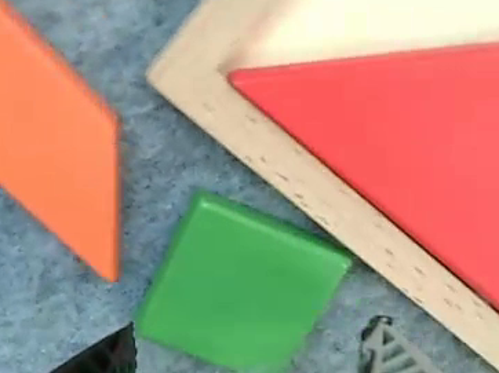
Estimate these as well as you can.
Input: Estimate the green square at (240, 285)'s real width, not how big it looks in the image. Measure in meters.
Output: It's about 0.036 m across.
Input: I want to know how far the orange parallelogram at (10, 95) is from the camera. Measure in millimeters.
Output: Somewhere near 115 mm.
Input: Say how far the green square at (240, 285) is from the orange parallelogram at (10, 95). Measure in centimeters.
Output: Best guess: 6.0 cm.
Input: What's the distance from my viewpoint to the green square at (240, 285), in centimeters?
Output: Estimated at 13.3 cm.
